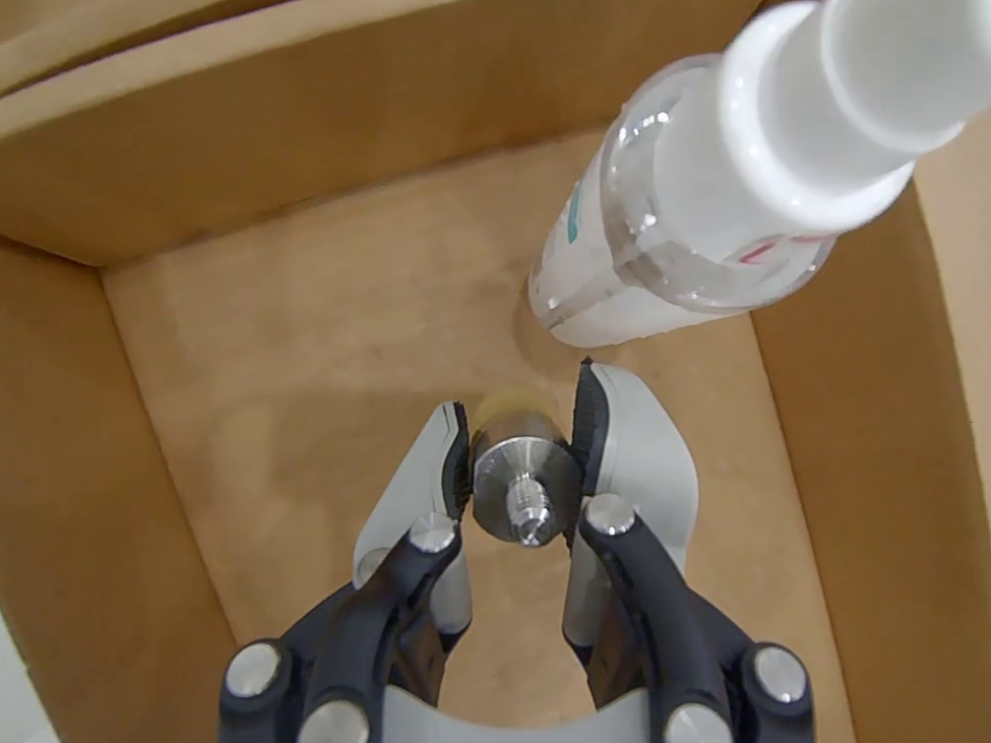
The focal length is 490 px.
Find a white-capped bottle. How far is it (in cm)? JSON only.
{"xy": [717, 214], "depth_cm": 6.0}
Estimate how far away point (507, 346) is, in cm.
16.5
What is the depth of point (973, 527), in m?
0.121
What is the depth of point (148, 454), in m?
0.144
